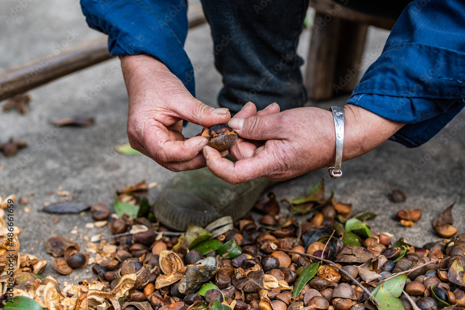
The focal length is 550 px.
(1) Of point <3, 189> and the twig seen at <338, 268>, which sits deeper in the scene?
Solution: point <3, 189>
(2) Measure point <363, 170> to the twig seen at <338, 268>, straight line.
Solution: 25.1 cm
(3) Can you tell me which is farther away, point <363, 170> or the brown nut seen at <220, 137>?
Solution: point <363, 170>
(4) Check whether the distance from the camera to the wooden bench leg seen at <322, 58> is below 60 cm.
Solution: no
